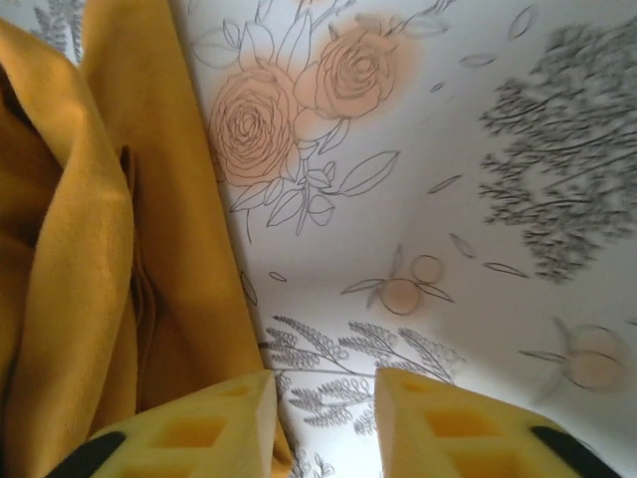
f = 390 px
depth of pixel column 179, row 193: 141 millimeters
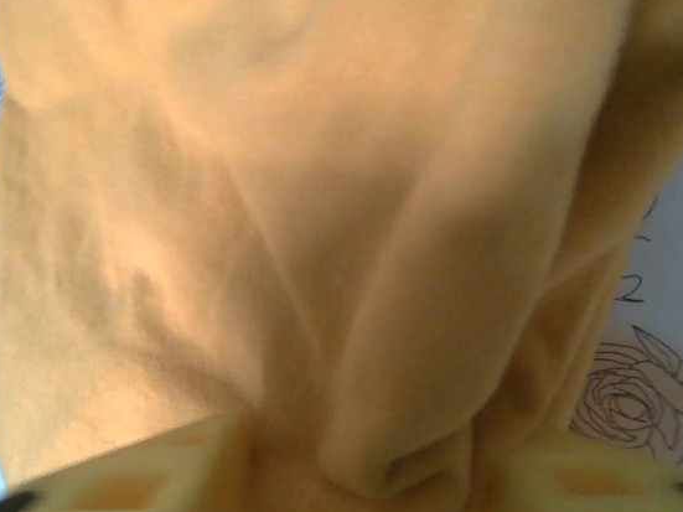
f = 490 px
depth of pixel column 71, row 392: 114 millimeters
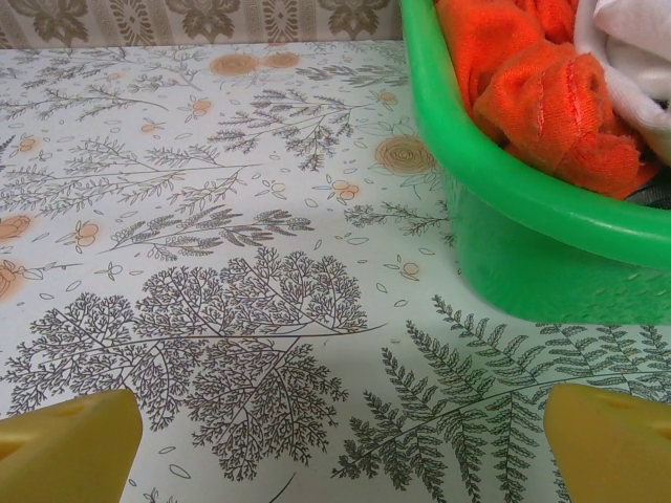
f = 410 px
depth of pixel column 256, row 62: 347 millimeters
